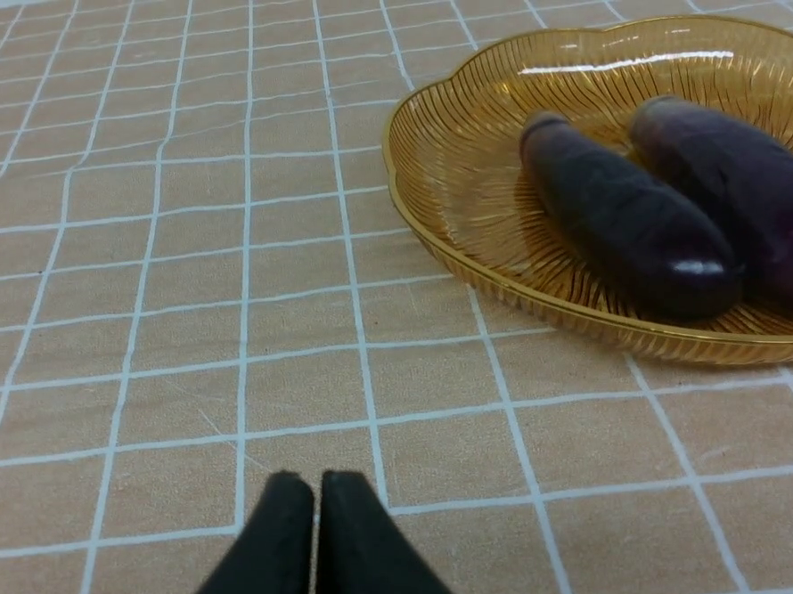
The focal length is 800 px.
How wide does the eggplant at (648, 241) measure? 0.042 m
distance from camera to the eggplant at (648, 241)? 0.286 m
